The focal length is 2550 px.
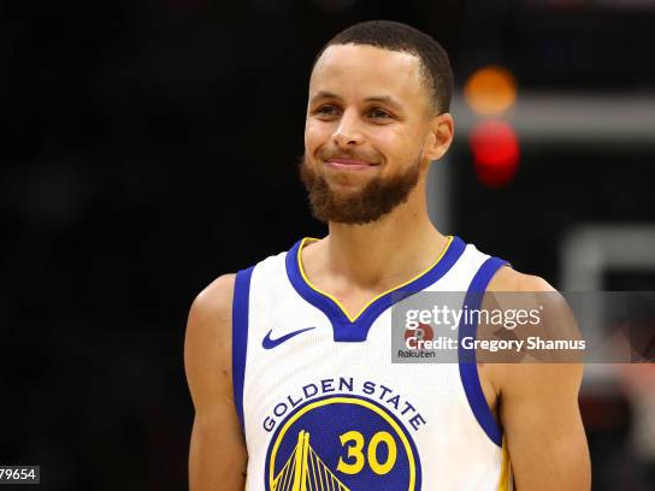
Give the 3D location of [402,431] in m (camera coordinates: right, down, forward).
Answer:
(0.20, 0.48, 6.65)

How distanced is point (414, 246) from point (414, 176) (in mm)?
256

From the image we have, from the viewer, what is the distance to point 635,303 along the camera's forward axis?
24.4ft

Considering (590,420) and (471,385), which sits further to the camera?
(590,420)

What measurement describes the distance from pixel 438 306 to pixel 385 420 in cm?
42

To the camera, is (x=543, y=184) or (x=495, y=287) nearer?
(x=495, y=287)

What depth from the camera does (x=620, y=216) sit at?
22268mm

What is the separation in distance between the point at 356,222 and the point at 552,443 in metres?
0.83

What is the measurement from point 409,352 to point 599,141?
15.6 m

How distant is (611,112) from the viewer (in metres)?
22.0

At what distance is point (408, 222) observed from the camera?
280 inches

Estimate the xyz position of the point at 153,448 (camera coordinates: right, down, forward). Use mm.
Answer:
(-1352, 1577, 19827)

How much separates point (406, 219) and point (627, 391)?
46.1 feet

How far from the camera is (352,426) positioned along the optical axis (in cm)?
668

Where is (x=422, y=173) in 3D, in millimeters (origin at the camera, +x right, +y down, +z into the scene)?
(261, -198, 7051)

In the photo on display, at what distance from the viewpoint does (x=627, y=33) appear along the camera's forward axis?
784 inches

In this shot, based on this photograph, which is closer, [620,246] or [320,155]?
[320,155]

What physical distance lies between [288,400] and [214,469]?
432 mm

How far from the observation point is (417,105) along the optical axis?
6.87 metres

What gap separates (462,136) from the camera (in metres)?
22.1

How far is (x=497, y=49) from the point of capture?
67.8 ft
